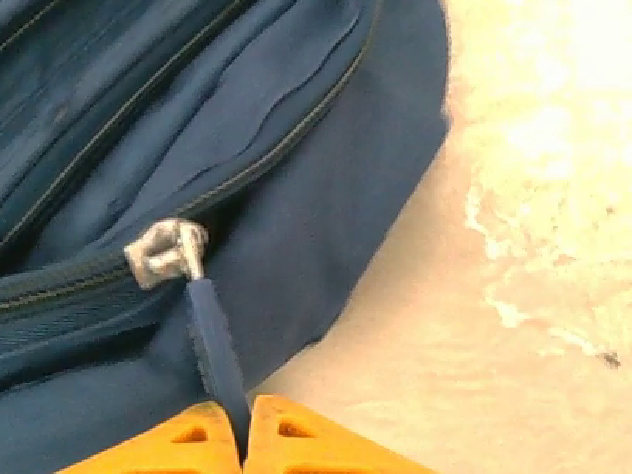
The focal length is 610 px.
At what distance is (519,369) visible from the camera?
161 mm

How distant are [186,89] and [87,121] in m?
0.023

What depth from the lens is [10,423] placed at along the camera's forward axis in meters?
0.111

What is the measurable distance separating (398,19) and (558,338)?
8.9 cm

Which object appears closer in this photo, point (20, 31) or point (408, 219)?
point (20, 31)

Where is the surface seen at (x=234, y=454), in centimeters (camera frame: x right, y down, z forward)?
(-1.0, 2.7, 7.5)

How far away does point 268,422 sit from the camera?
8.4cm

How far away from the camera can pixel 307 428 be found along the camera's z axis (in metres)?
0.083

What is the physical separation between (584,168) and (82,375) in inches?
5.57

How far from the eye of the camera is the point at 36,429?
0.112 metres

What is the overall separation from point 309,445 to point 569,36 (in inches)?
6.39

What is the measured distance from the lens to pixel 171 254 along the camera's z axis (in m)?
0.098

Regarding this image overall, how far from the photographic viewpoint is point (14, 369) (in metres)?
0.109

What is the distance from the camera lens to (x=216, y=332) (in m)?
0.091

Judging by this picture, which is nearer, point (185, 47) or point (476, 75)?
point (185, 47)

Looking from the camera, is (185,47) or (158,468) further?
(185,47)

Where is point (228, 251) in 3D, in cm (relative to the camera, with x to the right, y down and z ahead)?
(-1.7, 0.3, 11.9)

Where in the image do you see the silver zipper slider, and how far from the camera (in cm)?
(166, 254), 9.8 cm
